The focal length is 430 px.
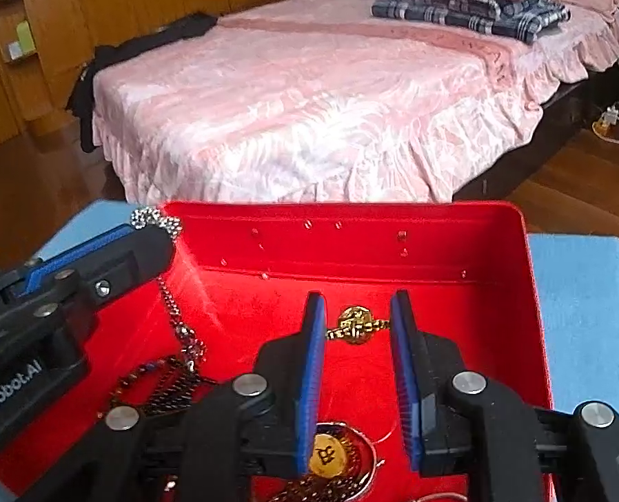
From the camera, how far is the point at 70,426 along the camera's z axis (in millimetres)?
211

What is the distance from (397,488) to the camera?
17.8 centimetres

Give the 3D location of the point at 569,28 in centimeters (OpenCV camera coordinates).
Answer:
(84.0, -70.9, 104.5)

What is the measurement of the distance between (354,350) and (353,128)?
1.702 ft

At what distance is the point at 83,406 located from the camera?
224 millimetres

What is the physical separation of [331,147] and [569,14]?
93.3cm

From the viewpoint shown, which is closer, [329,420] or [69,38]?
[329,420]

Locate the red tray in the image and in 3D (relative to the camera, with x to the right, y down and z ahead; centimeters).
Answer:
(502, 217), at (10.7, -1.7, 21.7)

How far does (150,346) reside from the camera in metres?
0.276

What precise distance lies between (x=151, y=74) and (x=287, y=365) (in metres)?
1.254

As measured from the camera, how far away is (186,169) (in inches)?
25.91

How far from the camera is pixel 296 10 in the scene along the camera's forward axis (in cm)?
170.1

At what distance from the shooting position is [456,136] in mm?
832

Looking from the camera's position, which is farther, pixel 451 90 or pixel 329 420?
pixel 451 90

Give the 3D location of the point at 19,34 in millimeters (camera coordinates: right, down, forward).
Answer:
(-2070, -1374, 2134)

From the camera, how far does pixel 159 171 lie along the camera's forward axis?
76.7 cm

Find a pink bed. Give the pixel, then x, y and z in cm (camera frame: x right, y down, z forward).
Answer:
[330,112], at (3.3, -23.2, 68.5)

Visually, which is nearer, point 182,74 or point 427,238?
point 427,238

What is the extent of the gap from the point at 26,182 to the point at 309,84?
6.718 ft
